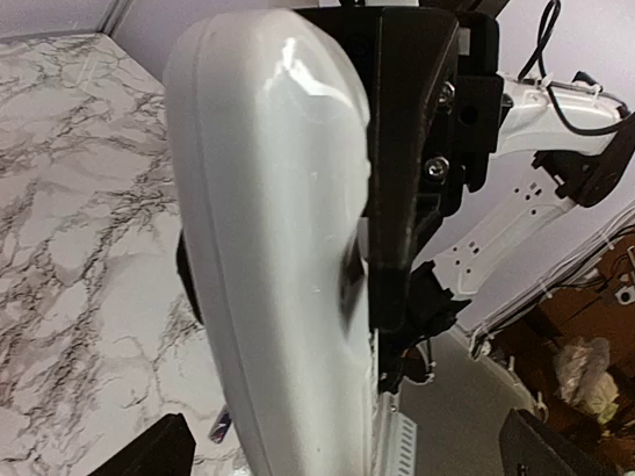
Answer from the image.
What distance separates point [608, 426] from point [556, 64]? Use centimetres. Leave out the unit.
314.1
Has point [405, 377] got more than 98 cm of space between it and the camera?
no
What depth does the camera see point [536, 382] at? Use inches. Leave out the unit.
68.1
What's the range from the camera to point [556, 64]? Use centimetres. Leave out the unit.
53.2
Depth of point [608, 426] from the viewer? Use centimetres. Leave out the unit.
226.2
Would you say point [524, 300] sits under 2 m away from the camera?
yes
